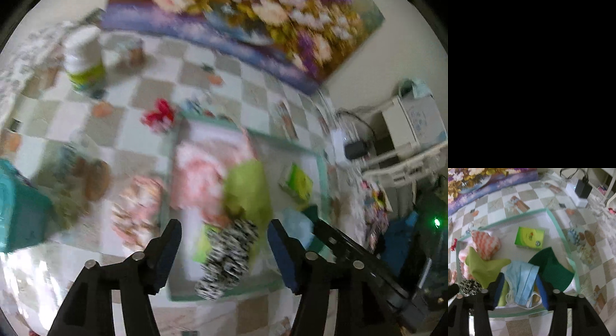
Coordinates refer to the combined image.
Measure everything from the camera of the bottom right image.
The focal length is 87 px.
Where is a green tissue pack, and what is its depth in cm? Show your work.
Location: (530, 238)
Endpoints: (516, 235), (543, 240)
Size in the image = √((543 - 516)² + (240 - 235)²) = 27 px
Physical size ≈ 6.2 cm
Distance = focal length · physical size / size in the image = 87 · 6.2 / 27 = 20.0 cm
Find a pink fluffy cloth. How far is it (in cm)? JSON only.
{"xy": [485, 244], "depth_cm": 19.7}
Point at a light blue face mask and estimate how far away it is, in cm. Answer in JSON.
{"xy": [523, 280], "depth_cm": 14.9}
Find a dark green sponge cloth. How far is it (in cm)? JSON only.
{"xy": [553, 269], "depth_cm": 16.1}
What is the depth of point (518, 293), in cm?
14.3
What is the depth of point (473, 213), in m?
0.28
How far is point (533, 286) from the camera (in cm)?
14.2
